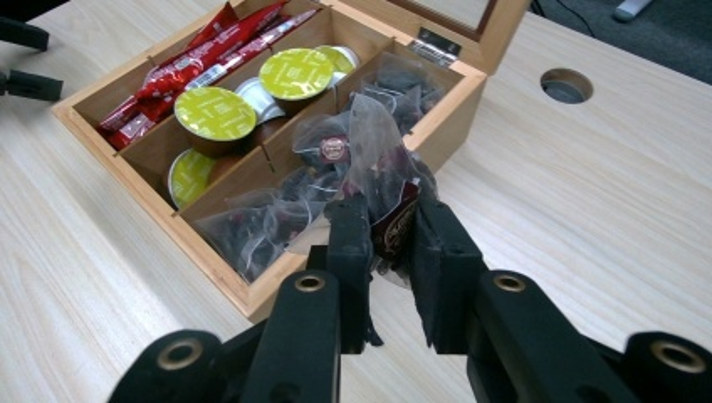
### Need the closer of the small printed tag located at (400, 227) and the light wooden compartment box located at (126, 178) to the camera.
the small printed tag

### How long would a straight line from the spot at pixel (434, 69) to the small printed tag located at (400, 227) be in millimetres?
218 mm

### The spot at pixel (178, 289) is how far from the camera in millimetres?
270 mm

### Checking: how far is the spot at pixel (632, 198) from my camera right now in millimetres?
293 mm

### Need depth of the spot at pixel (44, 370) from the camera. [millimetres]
246 mm

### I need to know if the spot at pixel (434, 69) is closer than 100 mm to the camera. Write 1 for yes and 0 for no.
0

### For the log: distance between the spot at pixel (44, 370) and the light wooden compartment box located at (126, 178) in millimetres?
145 mm

